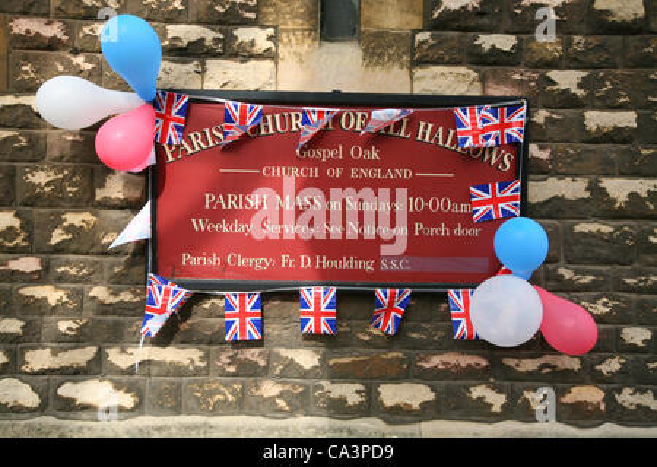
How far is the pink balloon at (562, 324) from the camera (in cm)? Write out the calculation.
Opposite edges: (534, 285), (592, 349)
Physical size ≈ 40.7 cm
Size in the image = √((592 − 534)² + (349 − 285)²) = 86 px
Focal length ≈ 470 px
Distance = focal length × physical size ÷ size in the image = 470 × 40.7 ÷ 86 = 222.4 cm
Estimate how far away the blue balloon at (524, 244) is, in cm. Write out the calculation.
Opposite edges: (522, 217), (522, 278)
Physical size ≈ 28.0 cm
Size in the image = 278 − 217 = 61 px
Distance = focal length × physical size ÷ size in the image = 470 × 28.0 ÷ 61 = 215.7 cm
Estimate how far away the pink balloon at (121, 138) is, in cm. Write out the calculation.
Opposite edges: (131, 110), (131, 171)
Physical size ≈ 29.8 cm
Size in the image = 171 − 110 = 61 px
Distance = focal length × physical size ÷ size in the image = 470 × 29.8 ÷ 61 = 229.6 cm
